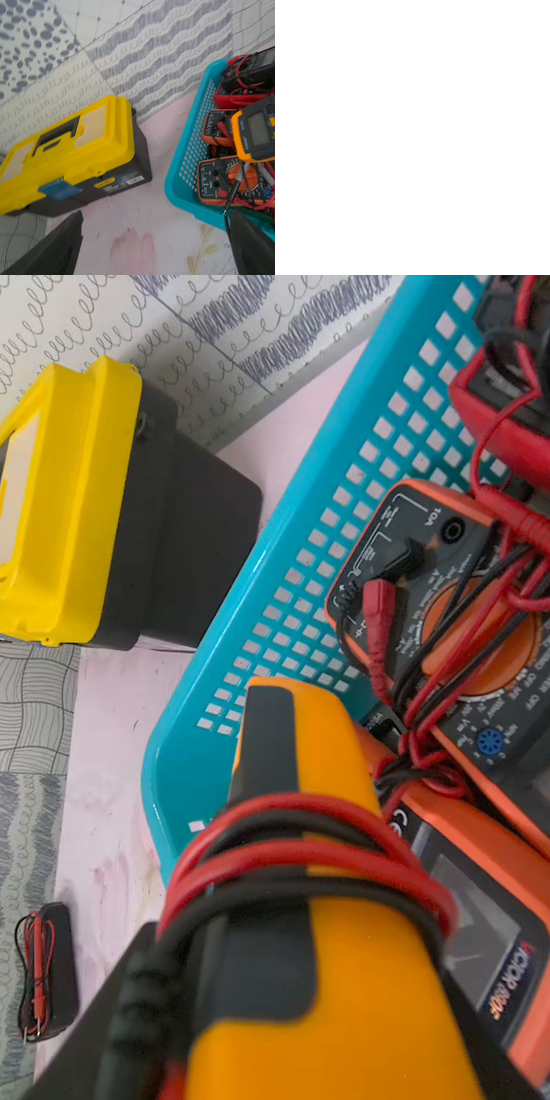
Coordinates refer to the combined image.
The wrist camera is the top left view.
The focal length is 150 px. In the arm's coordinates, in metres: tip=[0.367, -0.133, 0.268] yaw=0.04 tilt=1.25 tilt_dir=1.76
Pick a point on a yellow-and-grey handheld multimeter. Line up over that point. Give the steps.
Yellow-and-grey handheld multimeter: at (260, 133)
Going straight down, the gripper lands at: (217, 262)
Offset right in the picture: about 0.099 m
Offset up in the picture: about 0.093 m
Picture right, in the arm's axes = (cos(yaw), sin(yaw)) = (cos(0.04), sin(0.04)) = (0.999, 0.040)
Picture up, in the arm's axes = (-sin(yaw), cos(yaw)) = (-0.040, 0.999)
Move = offset right * picture right + offset up * picture up = 0.099 * (0.999, 0.040) + 0.093 * (-0.040, 0.999) = (0.095, 0.097) m
Target = tip + move = (0.367, -0.133) + (0.095, 0.097) = (0.462, -0.036) m
Length of the move = sqrt(0.095^2 + 0.097^2) = 0.136 m
Lined up before the move (within 0.02 m)? 0.136 >= 0.02, so no
